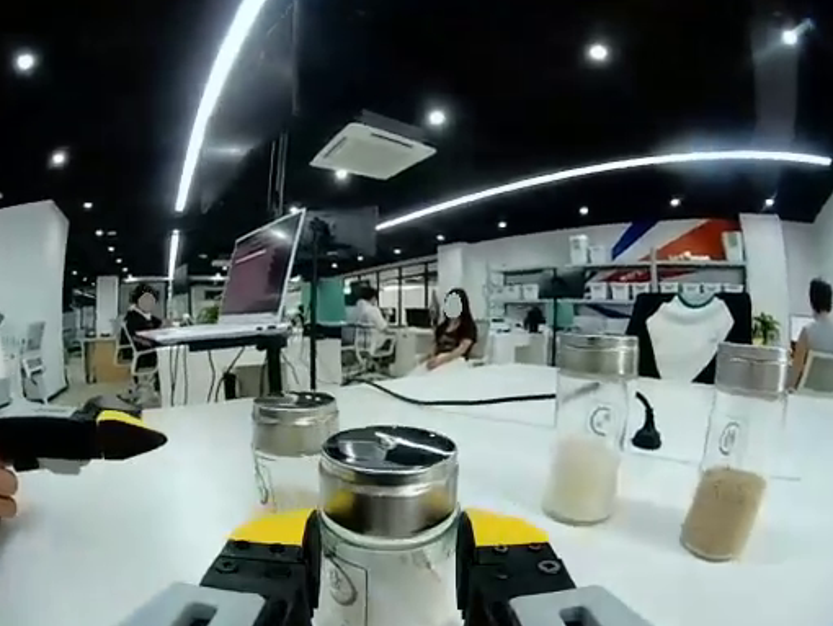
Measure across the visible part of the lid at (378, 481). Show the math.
Real size ≈ 4.0 cm
Edge pixels: (320, 481), (456, 481)
Size in pixels = 456 − 320 = 136 px
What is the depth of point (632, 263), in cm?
373.5
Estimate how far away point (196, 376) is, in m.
1.716
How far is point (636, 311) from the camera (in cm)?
88.9
